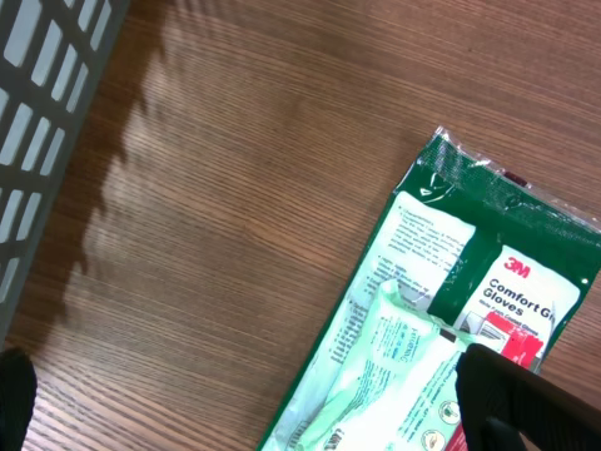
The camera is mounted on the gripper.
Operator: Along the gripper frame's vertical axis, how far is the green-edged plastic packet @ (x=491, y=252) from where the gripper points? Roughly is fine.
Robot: In the gripper frame, the vertical correction needed to align with the green-edged plastic packet @ (x=491, y=252) is 5 cm down.
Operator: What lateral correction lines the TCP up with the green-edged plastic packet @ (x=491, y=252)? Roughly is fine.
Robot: For the fingers to line up with the green-edged plastic packet @ (x=491, y=252), the hand should shift 15 cm right.
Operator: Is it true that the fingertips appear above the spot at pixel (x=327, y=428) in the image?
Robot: Yes.
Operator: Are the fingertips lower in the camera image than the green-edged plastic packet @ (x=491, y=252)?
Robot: Yes.
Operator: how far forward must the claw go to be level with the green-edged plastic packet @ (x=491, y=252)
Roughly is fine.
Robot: The axial distance from the jaws to the green-edged plastic packet @ (x=491, y=252) is 15 cm.
